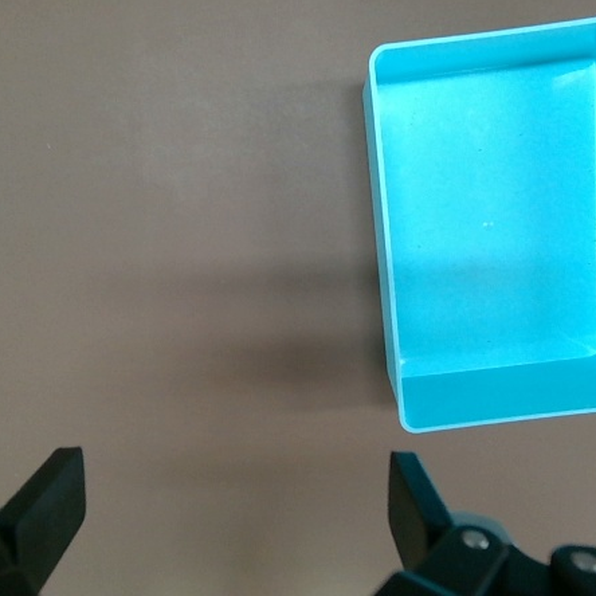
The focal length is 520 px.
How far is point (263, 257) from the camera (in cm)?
52.3
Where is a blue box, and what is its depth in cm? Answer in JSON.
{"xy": [528, 146], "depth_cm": 49.9}
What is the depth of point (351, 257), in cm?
52.1
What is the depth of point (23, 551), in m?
0.115
